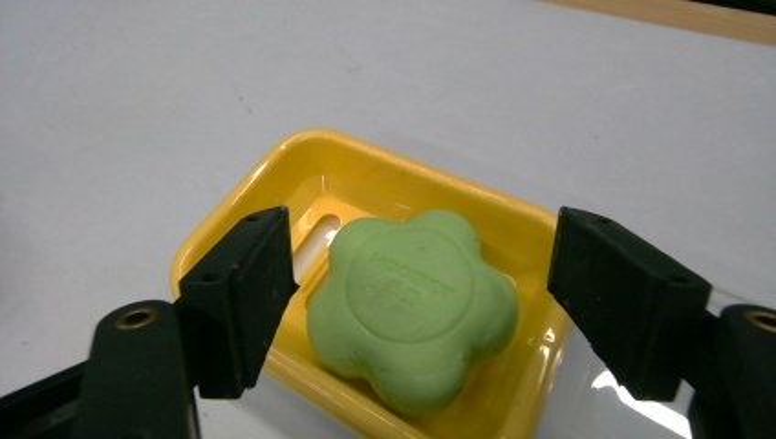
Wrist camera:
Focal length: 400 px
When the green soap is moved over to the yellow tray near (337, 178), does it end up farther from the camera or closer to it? Farther
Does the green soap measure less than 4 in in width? Yes
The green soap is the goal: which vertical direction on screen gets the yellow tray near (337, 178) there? Down
